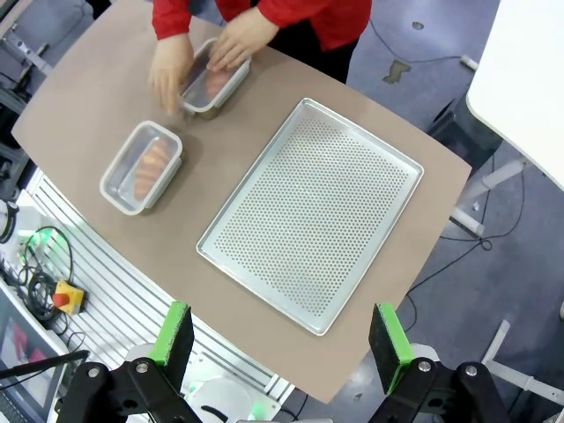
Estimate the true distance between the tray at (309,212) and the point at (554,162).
About 68.1 cm.
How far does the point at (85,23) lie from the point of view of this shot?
184.9 cm or so.
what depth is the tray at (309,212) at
It's roughly 63.3 cm from the lens.
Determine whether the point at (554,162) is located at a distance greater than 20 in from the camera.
yep
